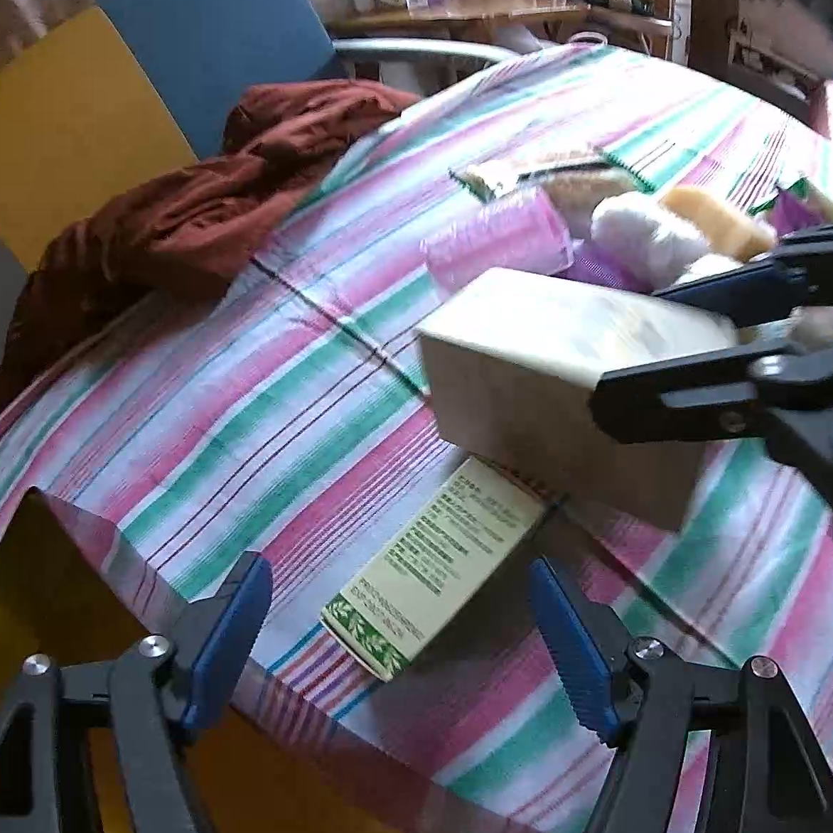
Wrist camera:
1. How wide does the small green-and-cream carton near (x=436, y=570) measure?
3.2 cm.
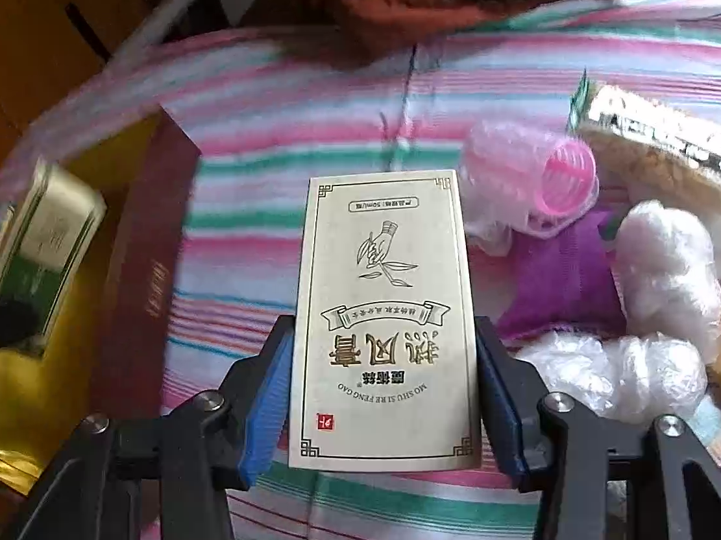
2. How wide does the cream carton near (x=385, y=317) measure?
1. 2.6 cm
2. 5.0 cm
2
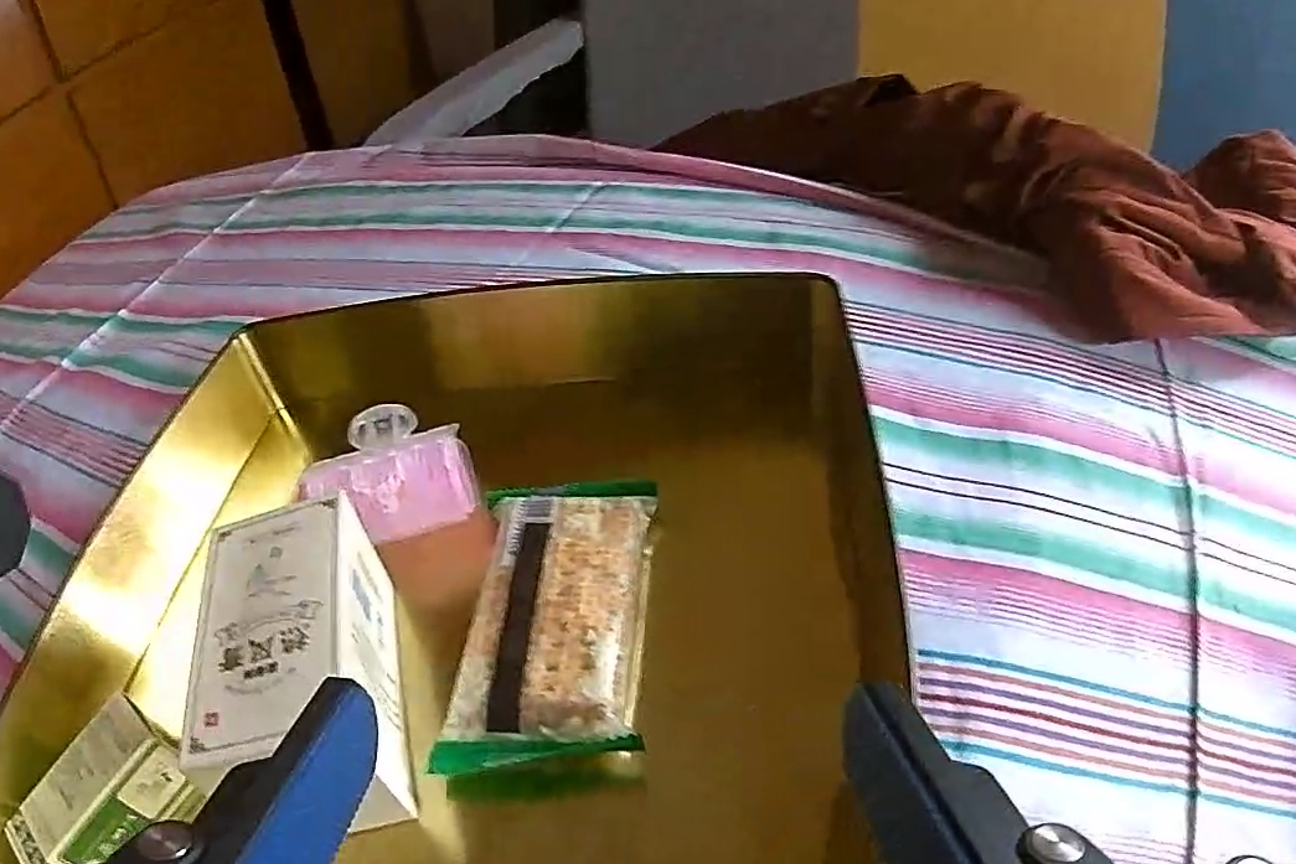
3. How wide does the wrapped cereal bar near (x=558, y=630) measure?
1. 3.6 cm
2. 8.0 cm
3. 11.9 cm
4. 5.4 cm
4
